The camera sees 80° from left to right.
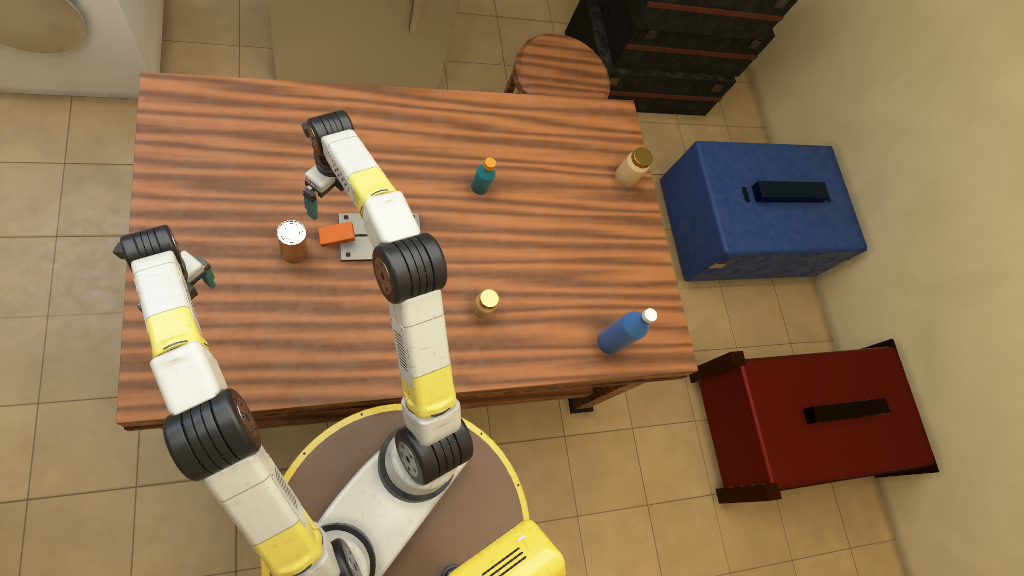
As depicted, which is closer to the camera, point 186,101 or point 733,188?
point 186,101

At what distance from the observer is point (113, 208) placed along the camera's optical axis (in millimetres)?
2285

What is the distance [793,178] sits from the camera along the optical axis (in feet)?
9.149

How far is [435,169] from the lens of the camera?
71.25 inches

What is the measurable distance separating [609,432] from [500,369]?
40.22 inches

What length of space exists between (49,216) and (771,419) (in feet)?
9.097

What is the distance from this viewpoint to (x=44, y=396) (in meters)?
2.018

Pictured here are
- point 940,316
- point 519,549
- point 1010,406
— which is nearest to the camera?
point 519,549

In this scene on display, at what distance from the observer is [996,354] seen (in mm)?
2250

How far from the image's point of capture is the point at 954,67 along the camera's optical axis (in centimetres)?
235.7

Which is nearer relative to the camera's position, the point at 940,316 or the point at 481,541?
the point at 481,541

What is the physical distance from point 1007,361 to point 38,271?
11.336ft

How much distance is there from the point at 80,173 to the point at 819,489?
10.647ft

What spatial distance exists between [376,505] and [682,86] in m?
2.482

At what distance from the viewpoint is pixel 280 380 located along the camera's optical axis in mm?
1490

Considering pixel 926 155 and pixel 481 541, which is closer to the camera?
pixel 481 541

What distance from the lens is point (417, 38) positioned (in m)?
2.521

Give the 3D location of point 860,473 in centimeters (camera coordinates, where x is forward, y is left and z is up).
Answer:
(237.8, -134.9, -71.8)

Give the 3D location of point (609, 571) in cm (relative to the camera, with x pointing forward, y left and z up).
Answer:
(230.8, -36.6, -106.5)

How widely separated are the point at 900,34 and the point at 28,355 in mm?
3520

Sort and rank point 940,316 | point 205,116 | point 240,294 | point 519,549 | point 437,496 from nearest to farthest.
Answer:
point 519,549 → point 437,496 → point 240,294 → point 205,116 → point 940,316

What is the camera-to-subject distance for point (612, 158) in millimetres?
2001

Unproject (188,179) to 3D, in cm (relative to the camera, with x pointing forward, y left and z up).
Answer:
(160.2, 84.4, 28.3)
